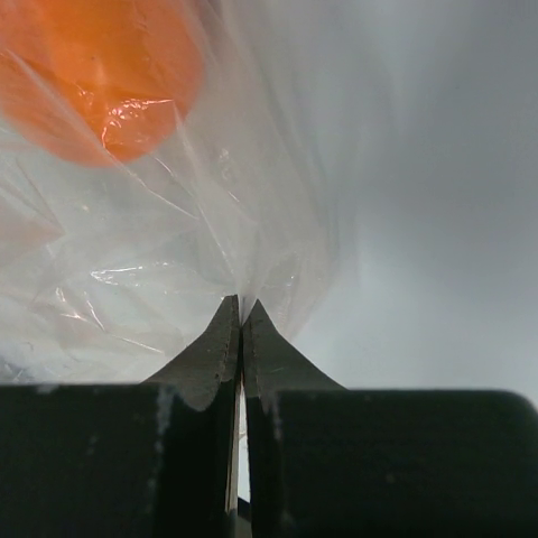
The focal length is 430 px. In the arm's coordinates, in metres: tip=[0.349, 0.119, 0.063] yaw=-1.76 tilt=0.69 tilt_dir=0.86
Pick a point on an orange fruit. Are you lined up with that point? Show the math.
Orange fruit: pixel (81, 68)
Spot straight below the gripper: (302, 255)
Offset right in the image ≈ -0.080 m
Offset up in the image ≈ 0.073 m
Image right, in the arm's axes = (cos(yaw), sin(yaw)) = (cos(-1.76), sin(-1.76)) = (-0.188, -0.982)
Image up, in the arm's axes = (-sin(yaw), cos(yaw)) = (0.982, -0.188)
Move = offset right · image right + offset up · image up = -0.080 · (-0.188, -0.982) + 0.073 · (0.982, -0.188) = (0.087, 0.065) m
New position = tip + move = (0.349, 0.119) + (0.087, 0.065) = (0.436, 0.184) m
Distance to move = √(0.087² + 0.065²) = 0.109 m
Lined up (within 0.02 m)? 0.109 ≥ 0.02, so no
